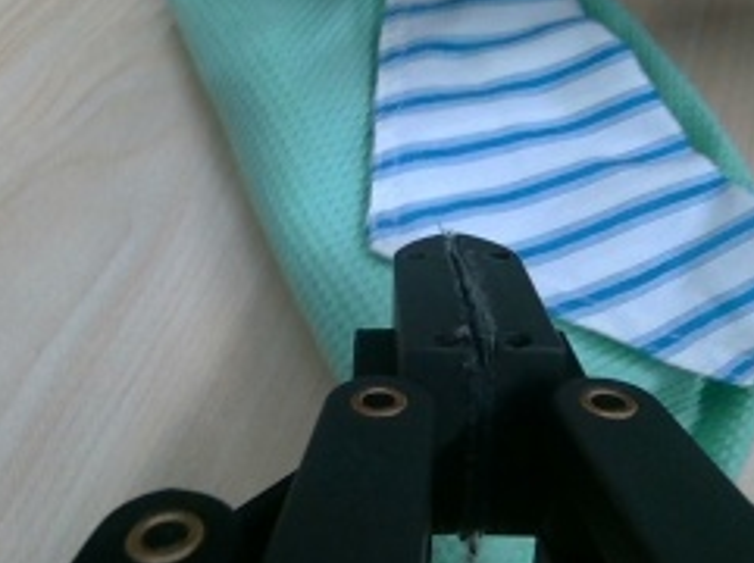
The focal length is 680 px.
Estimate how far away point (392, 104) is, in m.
0.15
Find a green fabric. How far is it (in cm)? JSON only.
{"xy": [276, 10], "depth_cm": 16.4}
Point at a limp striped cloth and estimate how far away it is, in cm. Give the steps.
Position in the image: (536, 157)
Edge pixels: (386, 7), (709, 377)
Size in the image = √((709 − 386)² + (377 − 7)²) = 491 px
Real size ≈ 11.1 cm
Distance from the camera = focal length × real size / size in the image = 680 × 11.1 / 491 = 15.4 cm
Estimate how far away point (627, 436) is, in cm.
6.6
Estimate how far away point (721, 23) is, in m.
0.23
